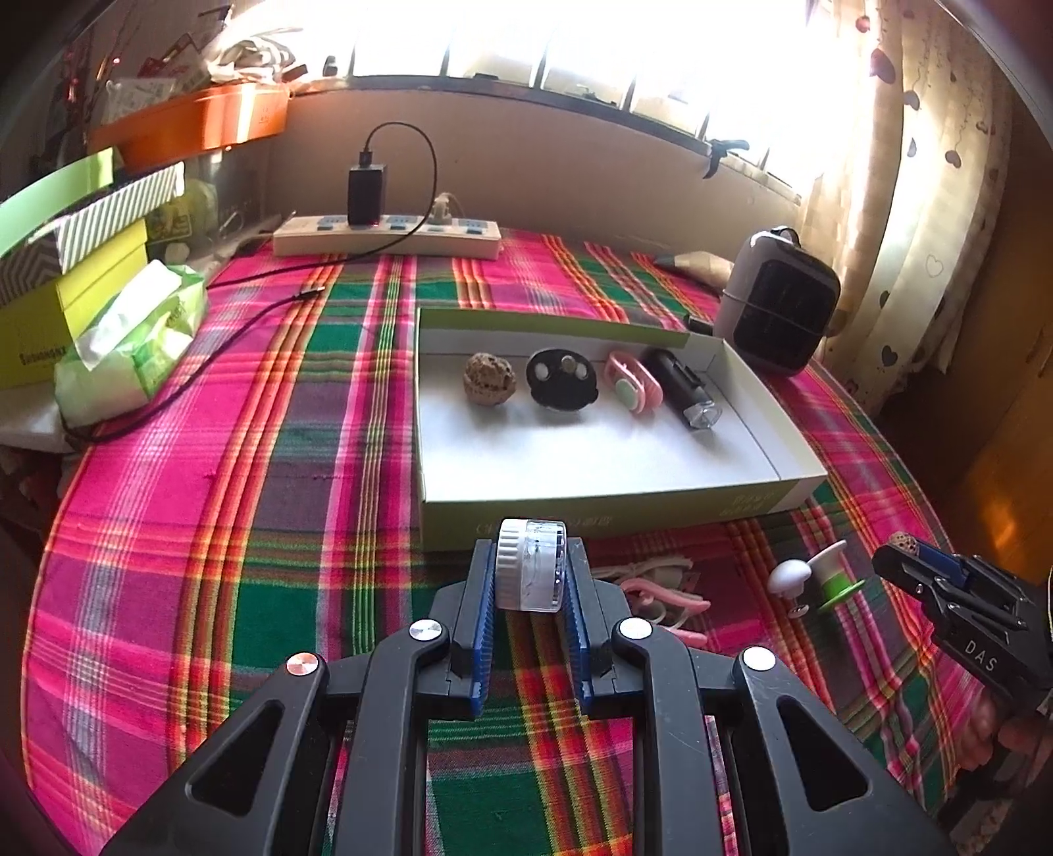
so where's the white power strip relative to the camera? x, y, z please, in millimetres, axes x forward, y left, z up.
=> (366, 144, 221)
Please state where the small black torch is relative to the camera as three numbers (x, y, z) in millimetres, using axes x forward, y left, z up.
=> (259, -108, 39)
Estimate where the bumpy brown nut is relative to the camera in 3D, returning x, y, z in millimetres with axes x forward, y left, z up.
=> (217, 20, 38)
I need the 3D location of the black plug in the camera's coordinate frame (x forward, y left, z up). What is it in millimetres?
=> (345, 170, 270)
